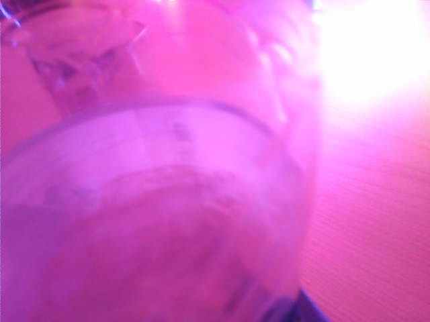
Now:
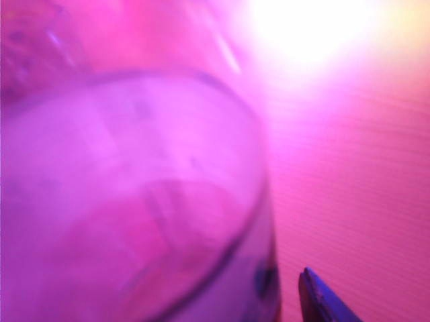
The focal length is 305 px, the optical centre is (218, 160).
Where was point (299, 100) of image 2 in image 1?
[357, 140]
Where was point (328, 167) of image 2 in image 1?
[385, 217]
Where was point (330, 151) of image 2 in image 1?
[389, 200]
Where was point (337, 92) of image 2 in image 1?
[400, 137]
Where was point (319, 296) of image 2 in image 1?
on the gripper
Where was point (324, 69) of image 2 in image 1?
[387, 111]
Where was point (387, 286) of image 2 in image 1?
out of view
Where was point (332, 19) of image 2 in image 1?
[398, 60]
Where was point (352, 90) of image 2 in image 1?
[417, 137]
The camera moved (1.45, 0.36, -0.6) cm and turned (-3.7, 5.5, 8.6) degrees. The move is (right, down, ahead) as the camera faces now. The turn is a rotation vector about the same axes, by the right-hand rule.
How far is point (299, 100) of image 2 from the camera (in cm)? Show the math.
In image 1: (357, 140)
Lens distortion: small
With the camera's turn undone = (357, 140) rotated by (3.7, -5.5, -8.6) degrees = (318, 103)
Shift in x = 318 − 299 = 19 px
Pixels from centre = 318 − 218 = 100 px
Depth = (focal length × move right − pixels from centre × move ahead) ÷ shift = (305 × 1.45 − 100 × (-0.6)) ÷ 19 = (442.25 − (-60)) ÷ 19 = 502.25 ÷ 19 = 26.4 cm
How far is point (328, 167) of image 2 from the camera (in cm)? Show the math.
In image 1: (385, 217)
Lens distortion: small
With the camera's turn undone = (385, 217) rotated by (3.7, -5.5, -8.6) degrees = (353, 173)
Shift in x = 353 − 328 = 25 px
Pixels from centre = 353 − 218 = 135 px
Depth = (focal length × move right − pixels from centre × move ahead) ÷ shift = (305 × 1.45 − 135 × (-0.6)) ÷ 25 = (442.25 − (-81)) ÷ 25 = 523.25 ÷ 25 = 20.9 cm
